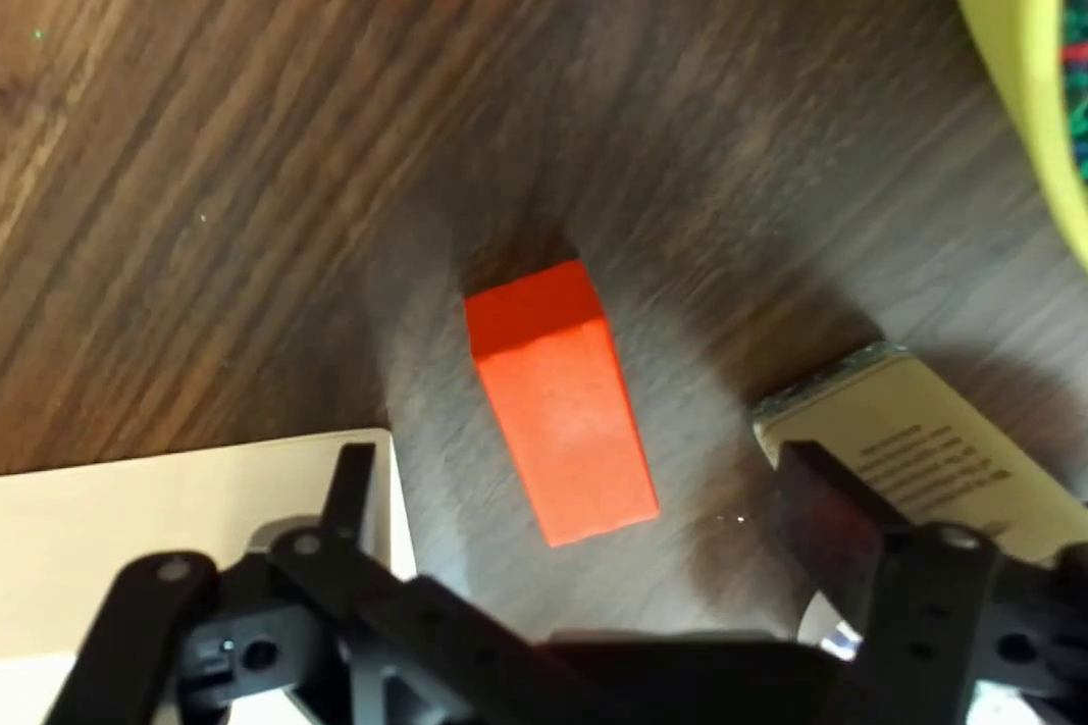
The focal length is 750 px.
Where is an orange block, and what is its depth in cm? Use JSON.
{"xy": [537, 322], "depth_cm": 15.6}
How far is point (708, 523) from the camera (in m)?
0.23
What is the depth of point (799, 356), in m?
0.20
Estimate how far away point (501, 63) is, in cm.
15.1
